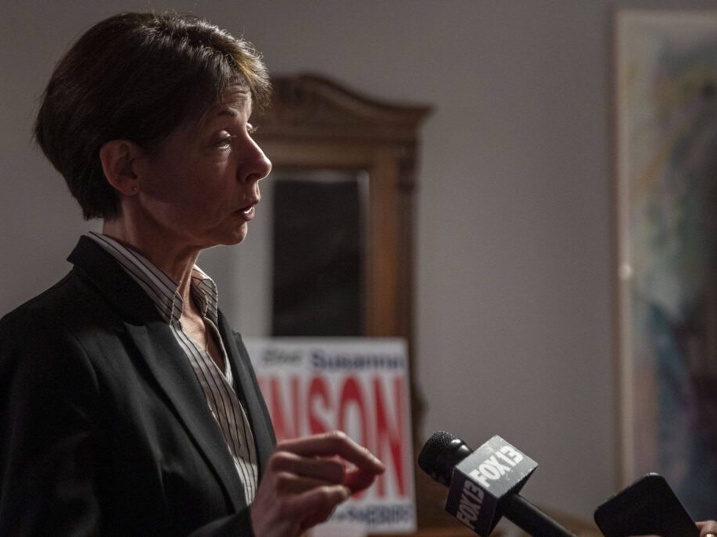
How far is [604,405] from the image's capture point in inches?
130

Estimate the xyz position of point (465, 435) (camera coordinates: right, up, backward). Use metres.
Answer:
(0.37, -0.58, -3.18)

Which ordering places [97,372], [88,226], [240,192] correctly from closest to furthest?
[97,372] → [240,192] → [88,226]

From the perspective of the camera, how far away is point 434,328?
10.5 feet

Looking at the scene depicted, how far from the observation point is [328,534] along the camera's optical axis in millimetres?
2753

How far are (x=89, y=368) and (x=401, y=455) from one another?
81.4 inches

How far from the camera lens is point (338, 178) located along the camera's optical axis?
3084mm

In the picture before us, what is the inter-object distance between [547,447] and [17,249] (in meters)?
1.91

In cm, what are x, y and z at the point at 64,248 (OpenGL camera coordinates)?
(-94, 6, -295)

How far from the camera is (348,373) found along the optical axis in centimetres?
293

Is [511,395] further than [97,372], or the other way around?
[511,395]

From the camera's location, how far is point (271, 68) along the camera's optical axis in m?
3.11

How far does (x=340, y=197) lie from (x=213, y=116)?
2.02m

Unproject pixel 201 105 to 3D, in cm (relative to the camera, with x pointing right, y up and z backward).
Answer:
(-18, 19, -106)

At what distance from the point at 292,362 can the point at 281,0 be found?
123 cm

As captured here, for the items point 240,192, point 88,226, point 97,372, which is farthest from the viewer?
point 88,226

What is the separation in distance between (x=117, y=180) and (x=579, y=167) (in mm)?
2496

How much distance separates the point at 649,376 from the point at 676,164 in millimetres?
763

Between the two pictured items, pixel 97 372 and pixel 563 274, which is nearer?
pixel 97 372

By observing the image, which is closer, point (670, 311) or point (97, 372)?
point (97, 372)

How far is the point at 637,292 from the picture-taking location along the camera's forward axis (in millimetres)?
3287

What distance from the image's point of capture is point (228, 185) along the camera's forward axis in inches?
42.8

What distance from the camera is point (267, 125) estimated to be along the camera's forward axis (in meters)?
3.04
